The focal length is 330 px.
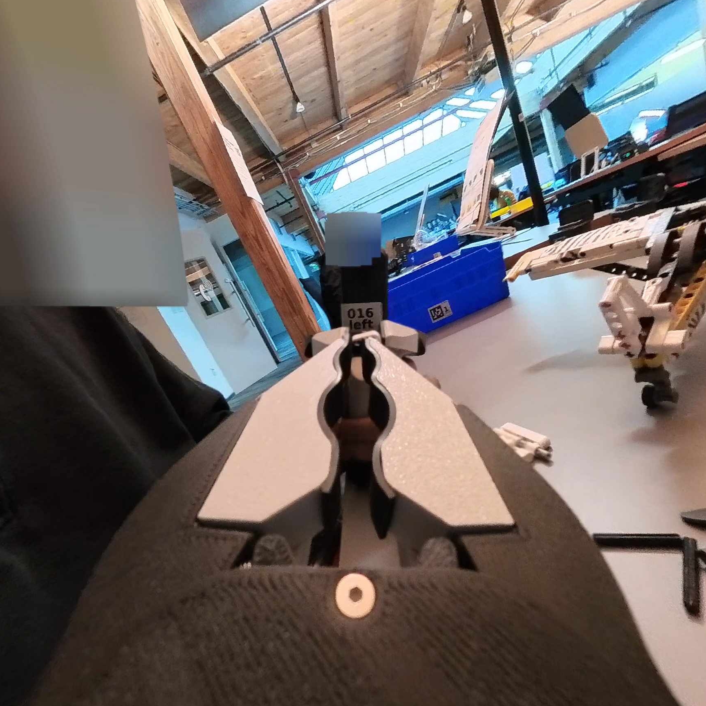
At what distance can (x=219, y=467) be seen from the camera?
0.243ft

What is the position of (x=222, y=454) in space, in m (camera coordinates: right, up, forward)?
(-0.031, -0.025, 0.077)

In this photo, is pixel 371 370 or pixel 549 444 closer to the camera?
pixel 371 370

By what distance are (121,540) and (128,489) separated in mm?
221

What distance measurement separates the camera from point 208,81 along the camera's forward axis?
385.8cm

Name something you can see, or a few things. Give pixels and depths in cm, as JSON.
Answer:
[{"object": "wooden post", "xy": [228, 196], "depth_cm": 194.7}, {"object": "dark zipped jacket", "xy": [50, 400], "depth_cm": 22.2}]

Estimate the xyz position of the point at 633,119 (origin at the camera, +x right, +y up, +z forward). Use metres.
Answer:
(3.537, 2.903, 4.267)

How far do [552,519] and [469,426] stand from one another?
2.8 centimetres

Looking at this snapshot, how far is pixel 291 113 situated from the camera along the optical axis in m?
5.211

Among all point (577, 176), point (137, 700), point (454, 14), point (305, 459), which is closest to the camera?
point (137, 700)

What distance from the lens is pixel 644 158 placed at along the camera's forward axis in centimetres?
196.7

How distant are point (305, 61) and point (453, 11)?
2139 millimetres

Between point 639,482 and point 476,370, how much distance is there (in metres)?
0.219

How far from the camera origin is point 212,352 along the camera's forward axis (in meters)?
4.665

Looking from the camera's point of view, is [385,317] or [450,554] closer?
[450,554]

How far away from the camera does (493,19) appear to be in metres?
1.442

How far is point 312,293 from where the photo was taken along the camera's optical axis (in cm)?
254.1

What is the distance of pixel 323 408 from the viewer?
0.093 meters
